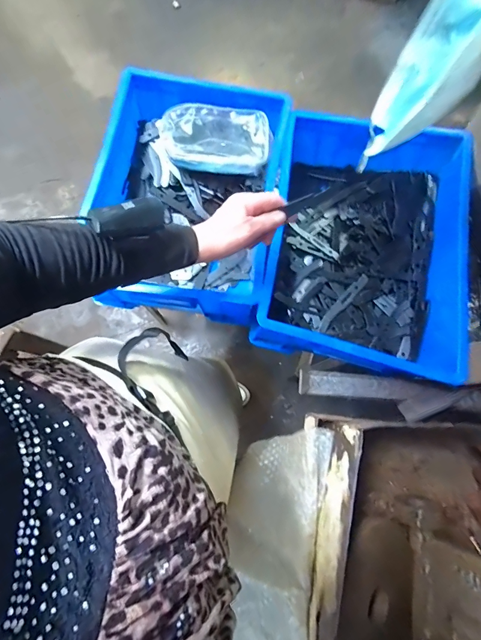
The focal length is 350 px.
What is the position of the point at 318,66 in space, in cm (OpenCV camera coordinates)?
(36.8, -120.6, 163.1)

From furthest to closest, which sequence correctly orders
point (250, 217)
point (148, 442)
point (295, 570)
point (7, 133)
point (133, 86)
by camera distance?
1. point (7, 133)
2. point (133, 86)
3. point (295, 570)
4. point (250, 217)
5. point (148, 442)

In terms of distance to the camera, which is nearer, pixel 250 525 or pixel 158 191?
pixel 250 525

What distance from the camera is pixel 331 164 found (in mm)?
682

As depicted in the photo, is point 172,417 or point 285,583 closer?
point 172,417

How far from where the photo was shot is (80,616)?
16.0cm

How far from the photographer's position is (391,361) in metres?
0.50

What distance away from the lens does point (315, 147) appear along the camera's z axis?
25.80 inches

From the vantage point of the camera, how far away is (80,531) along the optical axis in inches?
6.53

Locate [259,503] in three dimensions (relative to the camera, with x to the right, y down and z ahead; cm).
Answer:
(2.8, 28.4, 55.6)

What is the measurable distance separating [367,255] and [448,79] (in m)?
0.32

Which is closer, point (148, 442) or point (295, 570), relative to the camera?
point (148, 442)

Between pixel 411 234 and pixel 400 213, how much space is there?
0.144 ft

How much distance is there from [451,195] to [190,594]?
677 millimetres

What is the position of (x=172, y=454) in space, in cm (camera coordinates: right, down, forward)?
(-4.4, 8.5, 22.5)

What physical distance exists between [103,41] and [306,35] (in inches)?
41.62

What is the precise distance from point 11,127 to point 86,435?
6.116ft

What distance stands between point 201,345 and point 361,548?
90.3cm

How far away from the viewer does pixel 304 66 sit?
1.66m

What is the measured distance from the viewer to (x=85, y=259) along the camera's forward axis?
0.34 metres

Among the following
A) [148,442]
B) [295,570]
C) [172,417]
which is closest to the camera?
[148,442]

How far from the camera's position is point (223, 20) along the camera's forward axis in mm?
1753

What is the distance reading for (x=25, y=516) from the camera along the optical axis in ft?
0.51
